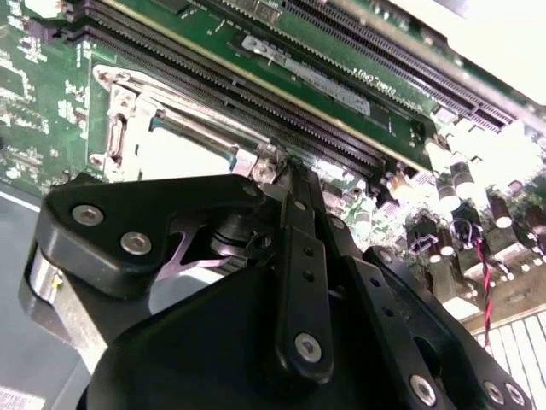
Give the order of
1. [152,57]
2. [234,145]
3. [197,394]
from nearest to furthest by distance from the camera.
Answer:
[197,394] → [152,57] → [234,145]

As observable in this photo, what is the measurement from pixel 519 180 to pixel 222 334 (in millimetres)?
145

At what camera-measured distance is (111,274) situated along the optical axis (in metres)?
0.07

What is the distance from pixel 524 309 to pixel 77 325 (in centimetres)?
17.5

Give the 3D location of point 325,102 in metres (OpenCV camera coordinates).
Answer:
(0.017, -0.032, 0.108)

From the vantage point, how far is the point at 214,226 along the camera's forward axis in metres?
0.11

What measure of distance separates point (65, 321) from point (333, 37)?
117 millimetres

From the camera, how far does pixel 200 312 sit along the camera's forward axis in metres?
0.07

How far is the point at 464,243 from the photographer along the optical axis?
0.498 feet

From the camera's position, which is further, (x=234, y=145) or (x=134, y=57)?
(x=234, y=145)

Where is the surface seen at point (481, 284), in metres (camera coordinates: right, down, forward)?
(0.108, 0.043, 0.172)

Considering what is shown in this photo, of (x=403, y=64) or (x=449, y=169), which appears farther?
(x=449, y=169)

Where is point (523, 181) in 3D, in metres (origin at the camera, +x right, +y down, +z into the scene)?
(0.109, -0.009, 0.145)

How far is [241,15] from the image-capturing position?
0.12 m

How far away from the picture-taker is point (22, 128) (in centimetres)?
18.3

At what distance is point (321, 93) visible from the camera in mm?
110

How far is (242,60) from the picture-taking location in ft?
0.33

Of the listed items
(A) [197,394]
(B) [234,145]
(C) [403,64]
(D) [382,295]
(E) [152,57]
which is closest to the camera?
(A) [197,394]

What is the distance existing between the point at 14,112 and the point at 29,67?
0.117 feet

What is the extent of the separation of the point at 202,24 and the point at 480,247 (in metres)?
0.14

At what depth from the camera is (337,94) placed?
0.11 m

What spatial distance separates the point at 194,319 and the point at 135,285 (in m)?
0.01

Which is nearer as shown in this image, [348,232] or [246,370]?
[246,370]
